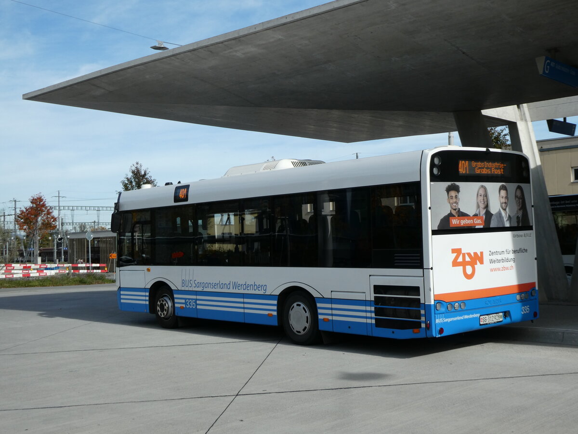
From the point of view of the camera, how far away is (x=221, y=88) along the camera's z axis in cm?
1427

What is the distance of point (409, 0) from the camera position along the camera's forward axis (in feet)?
30.7

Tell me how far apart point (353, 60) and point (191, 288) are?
5412mm

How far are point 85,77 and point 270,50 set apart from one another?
14.5 feet

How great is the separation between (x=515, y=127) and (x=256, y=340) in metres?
9.09

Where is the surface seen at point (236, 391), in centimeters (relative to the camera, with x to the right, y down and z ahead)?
(-60, 199, 732)

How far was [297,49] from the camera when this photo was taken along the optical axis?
11.7m

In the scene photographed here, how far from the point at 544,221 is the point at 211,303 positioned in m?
8.26

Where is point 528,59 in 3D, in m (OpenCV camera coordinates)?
(4.38, -2.89, 11.74)

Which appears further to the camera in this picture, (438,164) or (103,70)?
(103,70)

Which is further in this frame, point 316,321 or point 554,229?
point 554,229

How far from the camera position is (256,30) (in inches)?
432

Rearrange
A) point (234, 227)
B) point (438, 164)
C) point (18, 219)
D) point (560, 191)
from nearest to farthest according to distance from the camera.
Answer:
point (438, 164)
point (234, 227)
point (560, 191)
point (18, 219)

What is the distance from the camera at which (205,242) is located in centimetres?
1241

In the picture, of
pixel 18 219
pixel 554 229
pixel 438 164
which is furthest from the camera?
pixel 18 219

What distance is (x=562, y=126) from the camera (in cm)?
1656

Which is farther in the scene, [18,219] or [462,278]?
[18,219]

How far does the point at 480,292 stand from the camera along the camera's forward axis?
917 cm

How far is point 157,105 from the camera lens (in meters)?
15.9

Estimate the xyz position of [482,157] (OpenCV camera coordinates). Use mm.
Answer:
(2866, -879, 9477)

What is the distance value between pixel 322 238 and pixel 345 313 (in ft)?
4.04

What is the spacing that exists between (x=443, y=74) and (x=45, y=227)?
7211 centimetres

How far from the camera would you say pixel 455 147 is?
9.16 m
